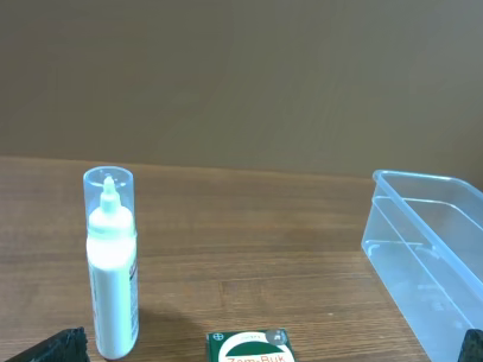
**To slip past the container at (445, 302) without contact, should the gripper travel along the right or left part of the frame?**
left

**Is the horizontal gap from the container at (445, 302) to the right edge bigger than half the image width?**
no

